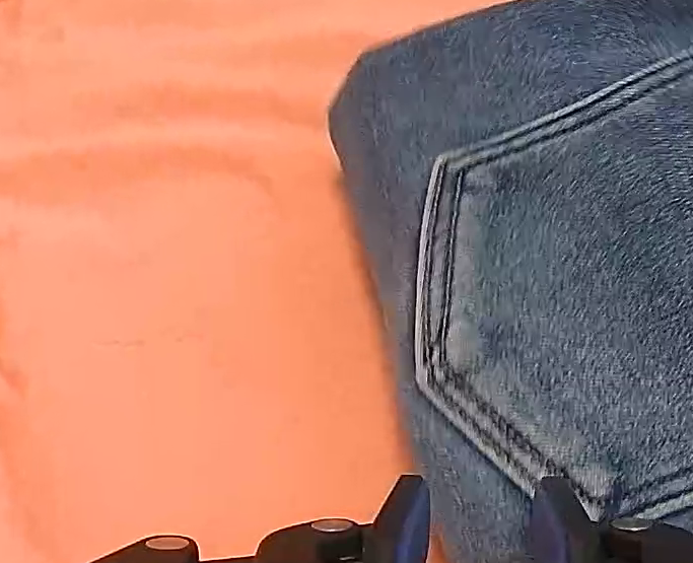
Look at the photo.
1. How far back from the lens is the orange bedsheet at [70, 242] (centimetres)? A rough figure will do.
33
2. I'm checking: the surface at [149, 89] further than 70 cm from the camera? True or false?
False.
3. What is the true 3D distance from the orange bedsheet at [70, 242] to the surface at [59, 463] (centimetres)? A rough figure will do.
11
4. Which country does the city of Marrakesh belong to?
Morocco
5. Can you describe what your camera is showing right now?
A piece of blue denim with a stitched pocket lies on the right, on top of a smooth orange cloth that fills the left side. The dark tips of my gripper reach in from the bottom edge, close to the denim.
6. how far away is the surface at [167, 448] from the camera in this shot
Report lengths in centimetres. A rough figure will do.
26
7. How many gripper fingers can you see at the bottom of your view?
Two gripper fingers.
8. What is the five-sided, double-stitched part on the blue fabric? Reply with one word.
Pocket
